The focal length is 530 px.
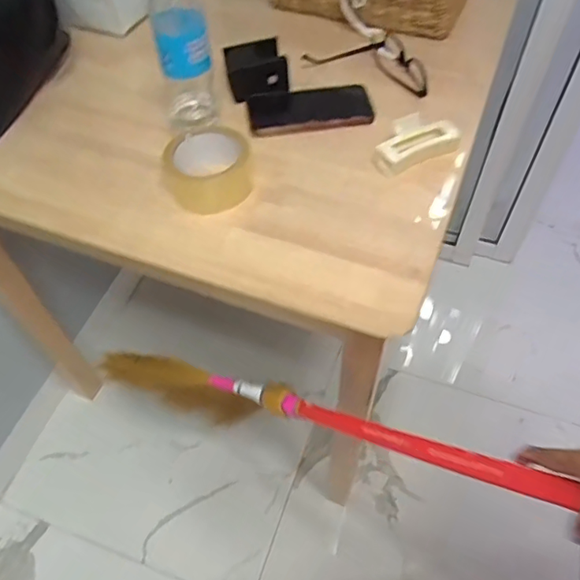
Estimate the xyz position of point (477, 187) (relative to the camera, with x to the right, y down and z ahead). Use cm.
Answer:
(49.0, -26.7, 139.7)

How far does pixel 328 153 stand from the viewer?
67.2 centimetres

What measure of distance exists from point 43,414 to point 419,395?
89.5cm

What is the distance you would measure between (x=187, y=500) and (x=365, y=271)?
796 millimetres

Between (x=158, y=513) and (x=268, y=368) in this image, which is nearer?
(x=158, y=513)

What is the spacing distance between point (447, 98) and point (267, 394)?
1.644ft

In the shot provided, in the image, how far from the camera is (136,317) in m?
1.308

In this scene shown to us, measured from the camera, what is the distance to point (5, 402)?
3.335ft

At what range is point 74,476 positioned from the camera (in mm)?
1196

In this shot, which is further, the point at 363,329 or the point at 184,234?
the point at 184,234

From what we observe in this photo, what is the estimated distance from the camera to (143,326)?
1.320 metres

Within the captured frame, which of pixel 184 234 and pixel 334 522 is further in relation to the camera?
pixel 334 522

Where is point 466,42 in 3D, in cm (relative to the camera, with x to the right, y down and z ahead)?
(27.5, -38.6, 83.2)

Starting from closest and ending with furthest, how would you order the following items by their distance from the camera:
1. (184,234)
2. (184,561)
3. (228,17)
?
(184,234)
(228,17)
(184,561)

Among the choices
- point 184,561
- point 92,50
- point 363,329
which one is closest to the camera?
point 363,329

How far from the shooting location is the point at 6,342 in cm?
103.2

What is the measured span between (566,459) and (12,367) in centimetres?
97.1

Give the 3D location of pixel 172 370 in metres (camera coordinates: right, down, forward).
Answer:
(-0.198, 0.136, 0.896)

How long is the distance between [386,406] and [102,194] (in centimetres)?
90.0

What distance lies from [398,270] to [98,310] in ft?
2.955

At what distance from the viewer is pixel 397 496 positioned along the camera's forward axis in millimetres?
1164

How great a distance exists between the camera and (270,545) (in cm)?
110.0

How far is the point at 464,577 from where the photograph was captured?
1.027m
